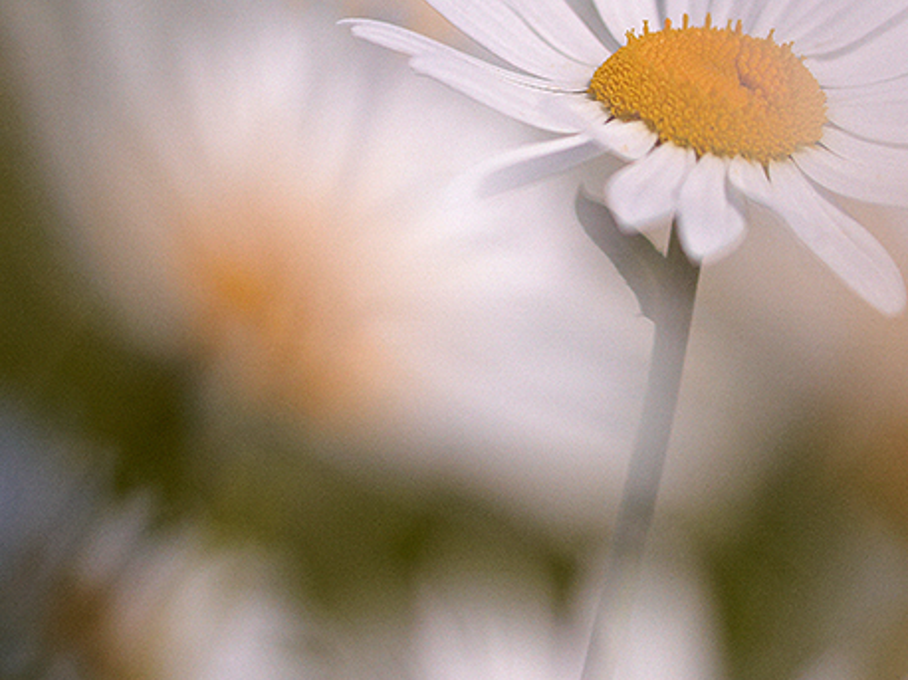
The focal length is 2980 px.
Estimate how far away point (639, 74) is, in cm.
19.6
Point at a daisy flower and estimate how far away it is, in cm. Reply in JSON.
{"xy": [746, 76], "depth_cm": 19.7}
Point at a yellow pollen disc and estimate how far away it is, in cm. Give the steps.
Position in the image: (714, 92)
Edges: (597, 68), (825, 113)
Apparent span = √((825 − 597)² + (113 − 68)²) = 232 px
Physical span ≈ 1.5 cm
Distance from the camera = focal length × physical span / apparent span = 2980 × 1.5 / 232 = 19.3 cm
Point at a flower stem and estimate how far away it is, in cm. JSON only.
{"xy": [613, 597], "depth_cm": 18.4}
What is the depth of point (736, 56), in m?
0.198
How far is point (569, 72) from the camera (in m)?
0.202
